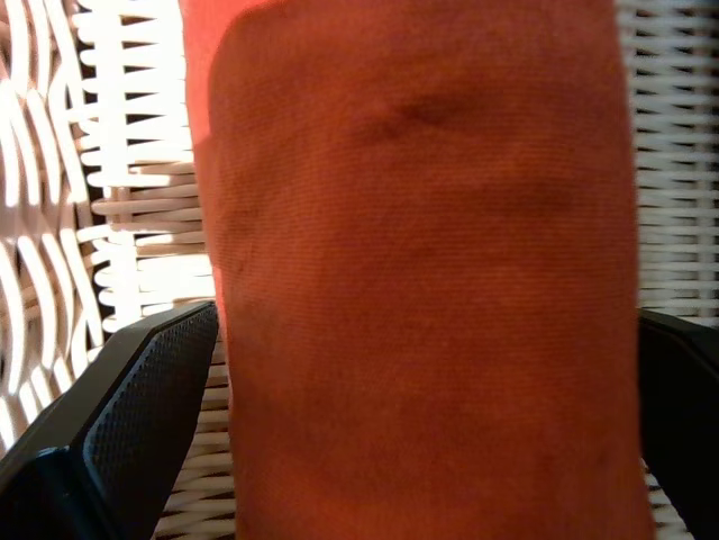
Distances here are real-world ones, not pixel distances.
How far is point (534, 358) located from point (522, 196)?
27mm

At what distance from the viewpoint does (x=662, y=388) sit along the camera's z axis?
0.276ft

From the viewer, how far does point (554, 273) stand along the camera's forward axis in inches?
2.89

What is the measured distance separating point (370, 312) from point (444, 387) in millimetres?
18

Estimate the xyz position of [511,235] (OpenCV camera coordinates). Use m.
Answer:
(0.025, -0.006, 0.072)

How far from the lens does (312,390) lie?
0.082 meters

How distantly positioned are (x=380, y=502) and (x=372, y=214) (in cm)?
5.1

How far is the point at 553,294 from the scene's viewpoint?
2.89 inches

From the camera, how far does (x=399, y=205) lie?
73 millimetres

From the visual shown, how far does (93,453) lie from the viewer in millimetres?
64

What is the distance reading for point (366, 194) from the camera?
7.4 cm

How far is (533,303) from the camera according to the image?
0.239 ft

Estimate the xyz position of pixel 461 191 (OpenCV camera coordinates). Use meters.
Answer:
(0.016, -0.013, 0.072)

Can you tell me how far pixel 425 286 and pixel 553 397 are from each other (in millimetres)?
29

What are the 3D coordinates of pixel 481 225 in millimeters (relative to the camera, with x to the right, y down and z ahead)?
(20, -8, 72)

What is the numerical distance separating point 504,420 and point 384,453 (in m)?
0.022

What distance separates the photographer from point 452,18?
0.069 m
